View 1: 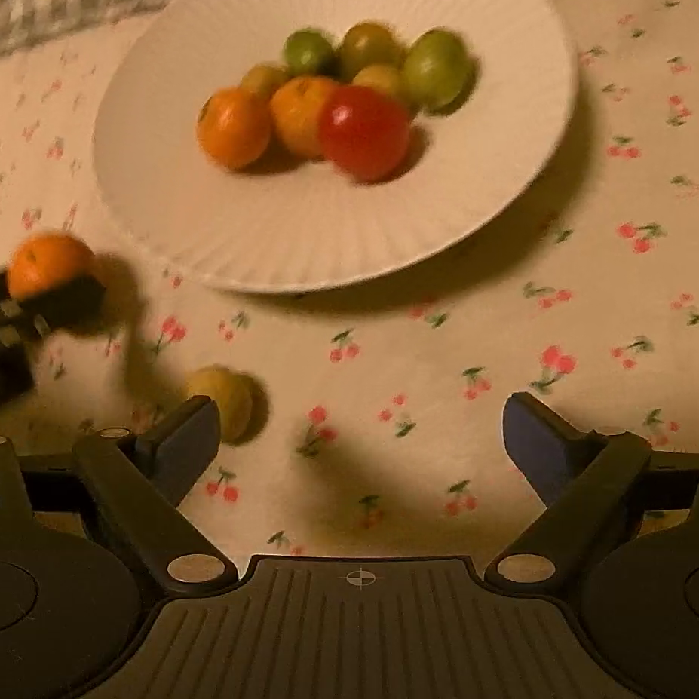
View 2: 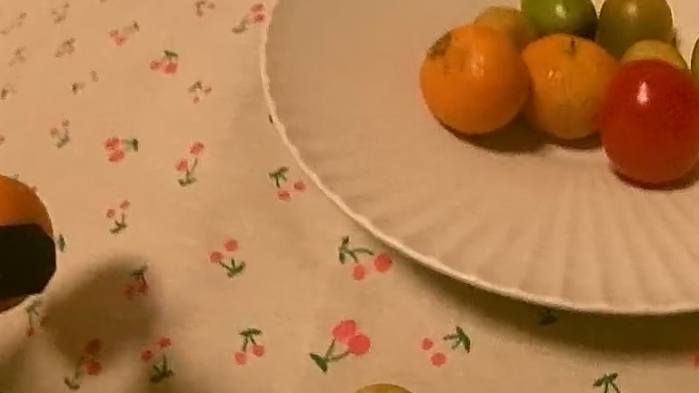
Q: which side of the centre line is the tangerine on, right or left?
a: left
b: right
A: b: right
